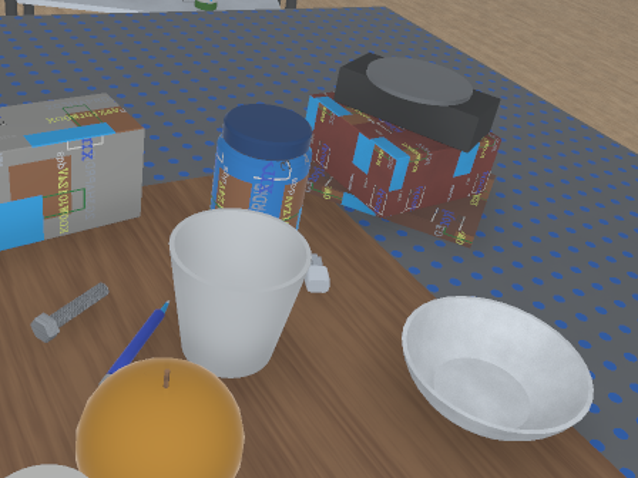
Tell me how far it is between the box seen at (40, 170) and the coaster seen at (419, 81).
a) 321 mm b) 652 mm
-> a
Please report the distance between the lens and the plug seen at (316, 276).
a) 298 mm b) 540 mm
-> b
From the camera's viewpoint, is the box seen at (40, 170) closer in than the coaster seen at (419, 81)?
a) No b) Yes
-> b
what depth is the spot at pixel (597, 266) at
a) 1134 mm b) 645 mm
-> b
Need depth of the spot at pixel (217, 198) from the camera.
a) 254 mm b) 543 mm c) 1160 mm
-> b
does the camera sit more than 200 mm from the spot at pixel (76, 403)
a) Yes b) No
-> a
What's the camera depth reading for the spot at pixel (605, 363)?
a) 537 mm b) 4232 mm c) 2127 mm d) 1069 mm
-> a
From this vantage point, how far off is the spot at pixel (117, 162)?
a) 132 mm b) 541 mm c) 267 mm
-> b
